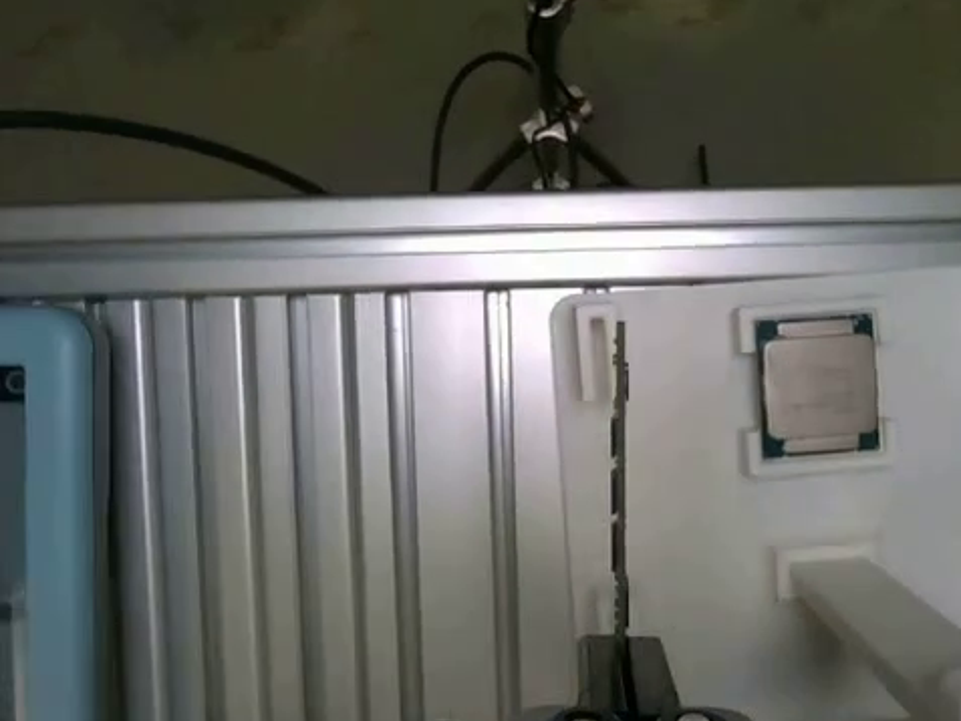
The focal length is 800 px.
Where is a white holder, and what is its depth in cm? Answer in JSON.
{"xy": [696, 536], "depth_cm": 31.2}
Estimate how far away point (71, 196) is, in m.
1.159
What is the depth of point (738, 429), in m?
0.310
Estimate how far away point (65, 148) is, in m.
1.162
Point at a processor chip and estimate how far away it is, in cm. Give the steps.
Location: (816, 385)
Endpoints: (812, 317), (821, 454)
Span in the image = √((821 - 812)² + (454 - 317)²) = 137 px
Actual span ≈ 5.2 cm
Distance = focal length · actual span / span in the image = 800 · 5.2 / 137 = 30.4 cm
